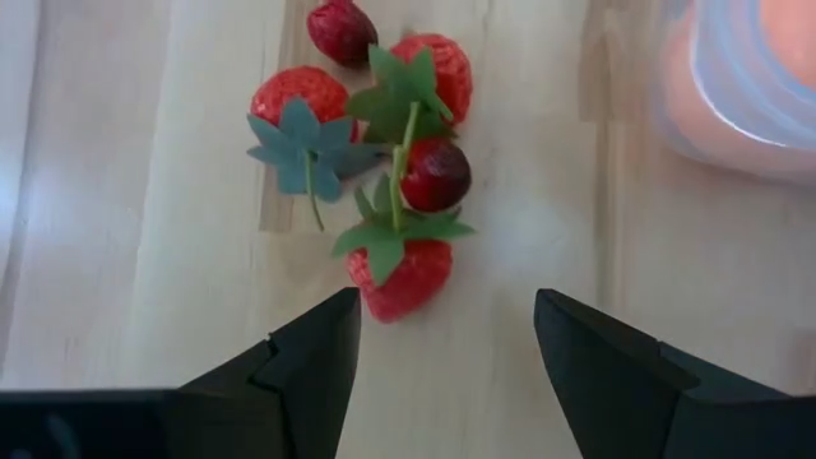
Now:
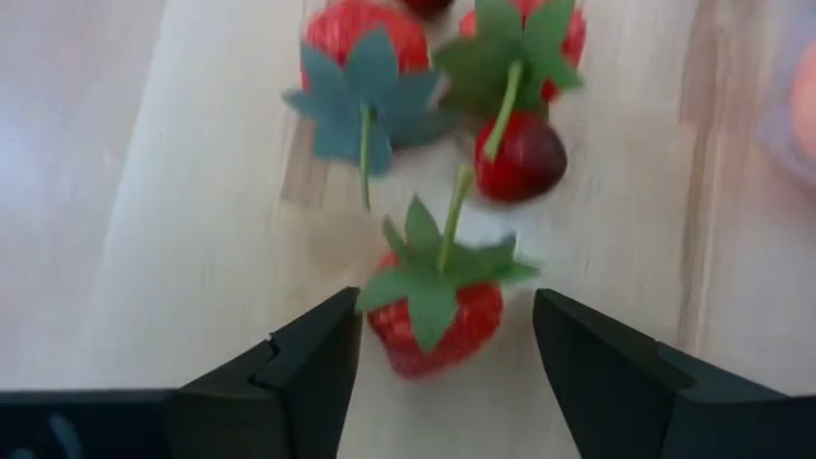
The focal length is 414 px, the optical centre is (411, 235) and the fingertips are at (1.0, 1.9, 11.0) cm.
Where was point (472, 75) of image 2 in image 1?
[381, 116]
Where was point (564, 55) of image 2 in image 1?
[438, 95]
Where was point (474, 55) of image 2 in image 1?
[378, 101]
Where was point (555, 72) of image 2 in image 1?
[440, 106]
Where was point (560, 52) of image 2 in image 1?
[436, 94]
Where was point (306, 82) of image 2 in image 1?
[260, 139]
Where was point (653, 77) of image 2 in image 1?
[554, 83]
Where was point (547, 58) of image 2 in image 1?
[431, 97]
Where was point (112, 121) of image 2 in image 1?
[129, 185]
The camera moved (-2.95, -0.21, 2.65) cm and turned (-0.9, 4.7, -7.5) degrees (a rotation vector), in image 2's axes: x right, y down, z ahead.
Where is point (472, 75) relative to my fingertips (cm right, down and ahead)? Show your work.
Match in image 1: (381, 116)
Lens distortion: small
With the camera's turn undone = (381, 116) rotated by (0.9, -4.7, 7.5) degrees = (363, 103)
Disparity in x = 363 - 472 = -109 px
Pixels from centre = 363 - 411 = -48 px
Depth = (focal length · move right - pixels from centre · move ahead) / disparity = (414 · (-2.95) - (-48) · 2.65) / (-109) = (-1221.3 - (-127.2)) / (-109) = -1094.1 / (-109) = 10.0 cm
Right of the camera = (x - centre x) · depth / focal length = (472 - 411) · 10.0 / 414 = 1.5 cm
Down from the camera = (y - centre y) · depth / focal length = (75 - 235) · 10.0 / 414 = -3.9 cm
From the fingertips = (right, down, depth) - fingertips = (1.5, -3.9, 10.0) - (1.0, 1.9, 11.0) = (0.5, -5.8, -1.0) cm
Is that point where the fingertips would close? no
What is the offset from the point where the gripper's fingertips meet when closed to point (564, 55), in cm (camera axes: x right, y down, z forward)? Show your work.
Match in image 1: (438, 95)
Lens distortion: small
With the camera's turn undone = (438, 95) rotated by (0.9, -4.7, 7.5) degrees = (423, 91)
Disparity in x = 423 - 564 = -141 px
Pixels from centre = 423 - 411 = 12 px
Depth = (focal length · move right - pixels from centre · move ahead) / disparity = (414 · (-2.95) - 12 · 2.65) / (-141) = (-1221.3 - 31.8) / (-141) = -1253.1 / (-141) = 8.9 cm
Right of the camera = (x - centre x) · depth / focal length = (564 - 411) · 8.9 / 414 = 3.3 cm
Down from the camera = (y - centre y) · depth / focal length = (55 - 235) · 8.9 / 414 = -3.9 cm
From the fingertips = (right, down, depth) - fingertips = (3.3, -3.9, 8.9) - (1.0, 1.9, 11.0) = (2.3, -5.8, -2.1) cm
Is that point where the fingertips would close? no
